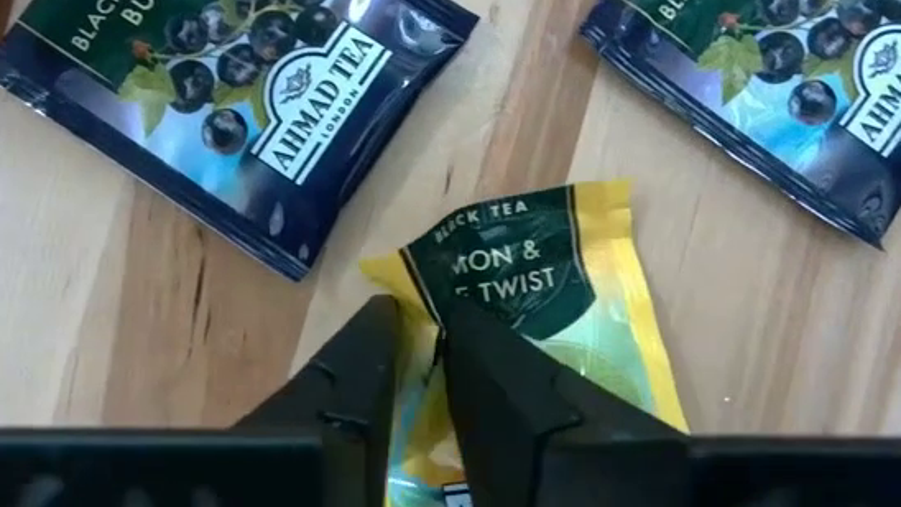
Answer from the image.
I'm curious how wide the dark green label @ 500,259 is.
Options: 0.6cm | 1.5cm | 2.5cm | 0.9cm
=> 2.5cm
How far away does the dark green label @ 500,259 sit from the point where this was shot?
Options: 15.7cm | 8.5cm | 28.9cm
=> 8.5cm
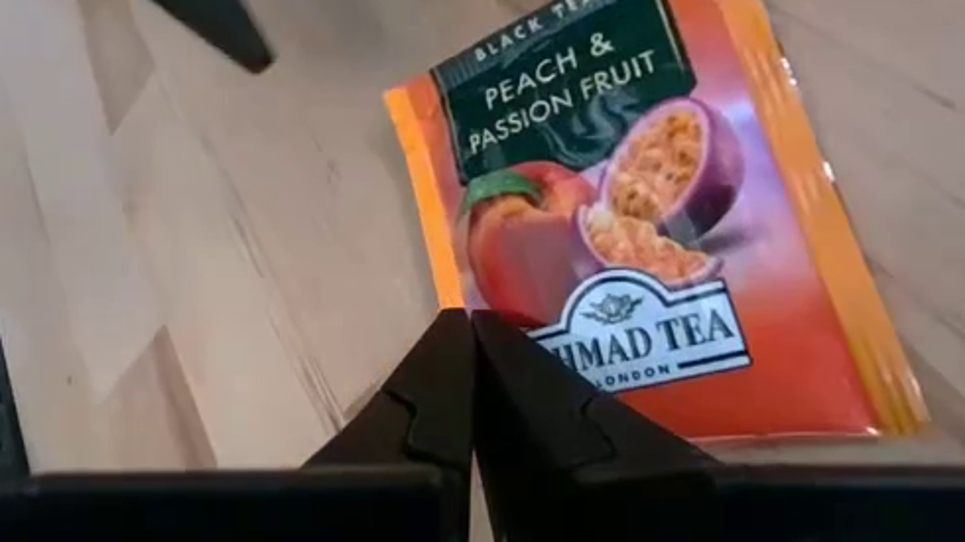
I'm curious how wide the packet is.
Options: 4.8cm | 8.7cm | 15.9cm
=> 4.8cm
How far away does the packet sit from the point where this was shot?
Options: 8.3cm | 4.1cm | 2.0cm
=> 8.3cm
